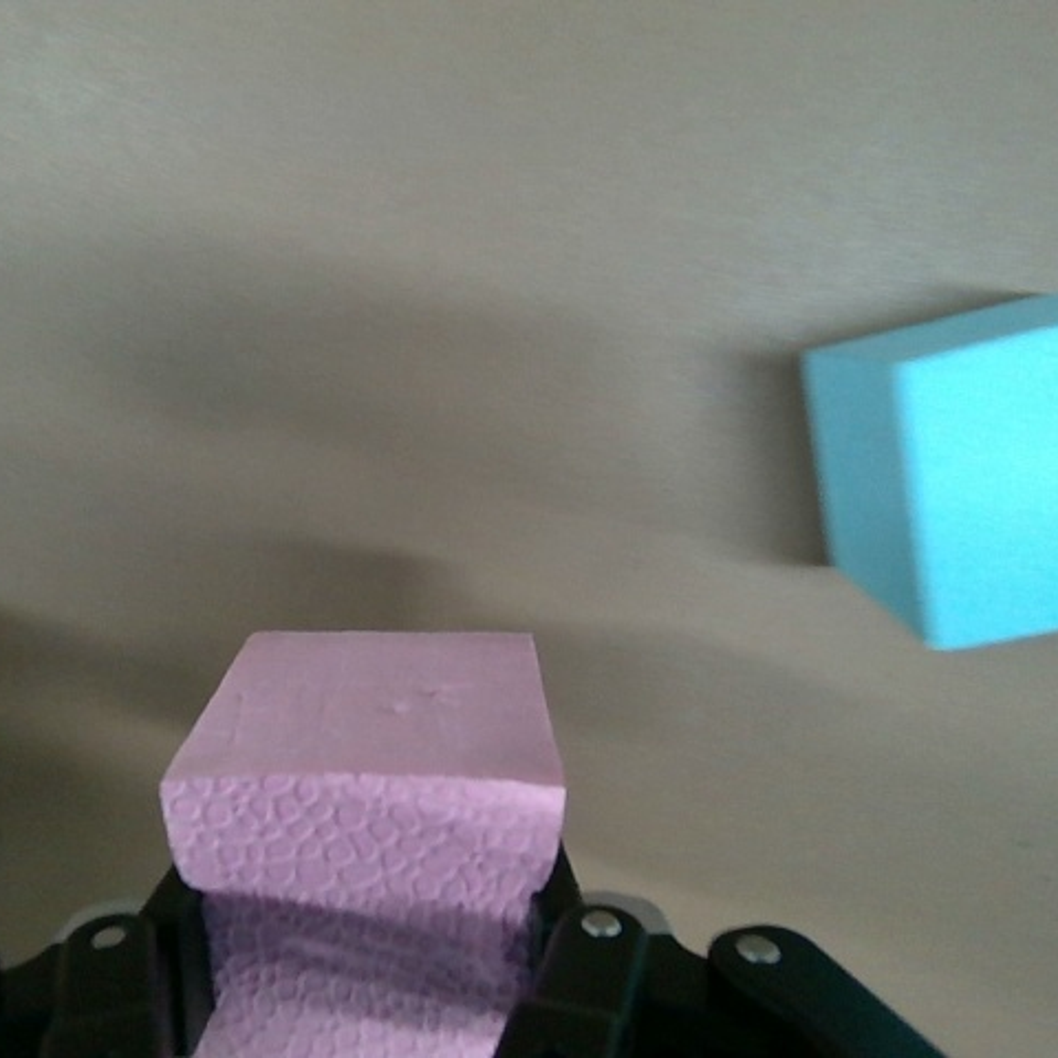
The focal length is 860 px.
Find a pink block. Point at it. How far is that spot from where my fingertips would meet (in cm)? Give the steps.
Where the fingertips would meet: at (378, 843), depth ≈ 16.4 cm
Pink block: at (364, 794), depth ≈ 11.7 cm
Ahead = object depth - fingertip depth = 11.7 - 16.4 = -4.7 cm
Right of the fingertips ≈ 0.1 cm
Down from the fingertips ≈ -2.4 cm
Straight-line distance = √(ahead² + right² + down²) = √((-4.7)² + 0.1² + (-2.4)²) = 5.3 cm
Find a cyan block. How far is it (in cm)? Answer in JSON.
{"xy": [975, 430], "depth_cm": 15.7}
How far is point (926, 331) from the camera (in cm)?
19.7
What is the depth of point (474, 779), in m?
0.117
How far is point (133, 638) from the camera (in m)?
0.262
